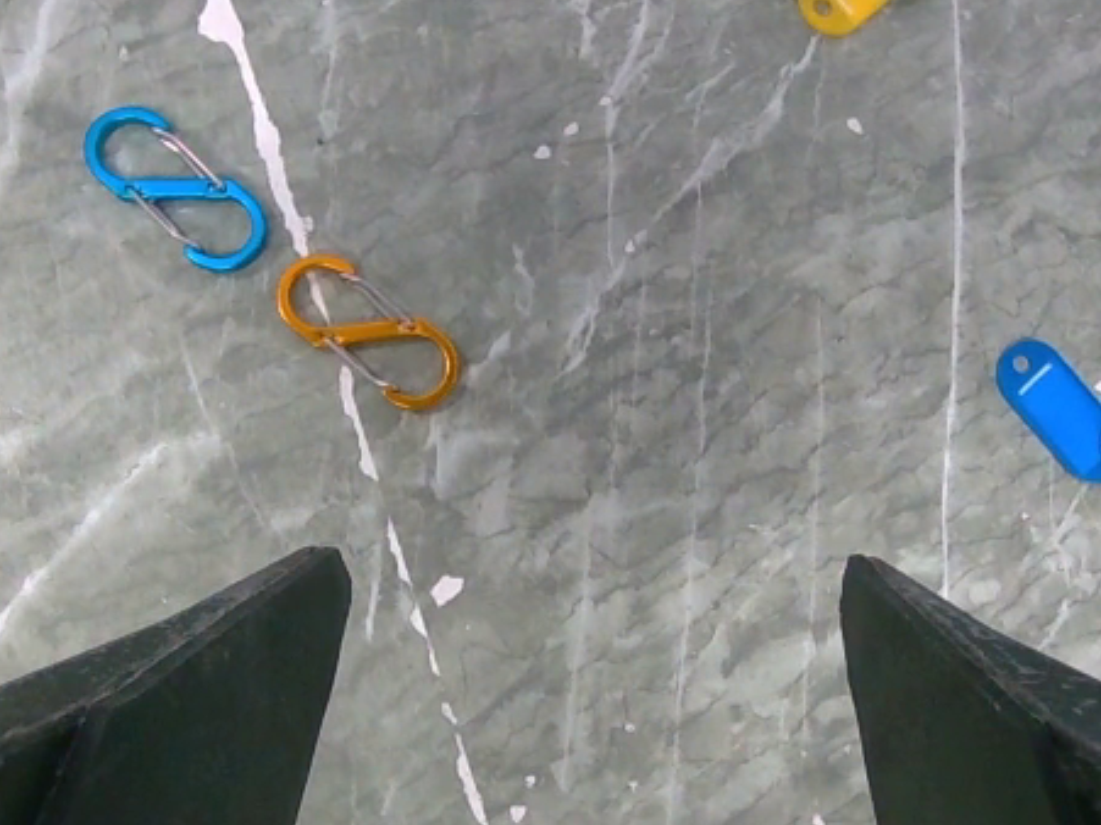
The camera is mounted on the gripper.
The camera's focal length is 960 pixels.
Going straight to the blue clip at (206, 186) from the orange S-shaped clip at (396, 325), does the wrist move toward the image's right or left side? left
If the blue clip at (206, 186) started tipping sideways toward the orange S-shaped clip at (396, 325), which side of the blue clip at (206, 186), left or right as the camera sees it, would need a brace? right
